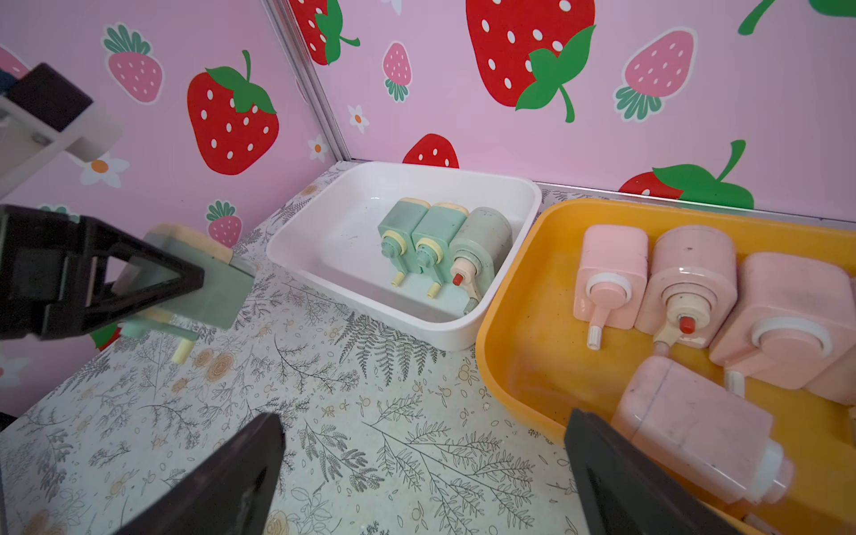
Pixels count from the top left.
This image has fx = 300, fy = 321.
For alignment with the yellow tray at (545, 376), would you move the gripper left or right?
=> right
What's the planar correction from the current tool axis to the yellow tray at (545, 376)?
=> 119 millimeters to the right, then 137 millimeters down
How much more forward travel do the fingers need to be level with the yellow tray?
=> ~156 millimeters
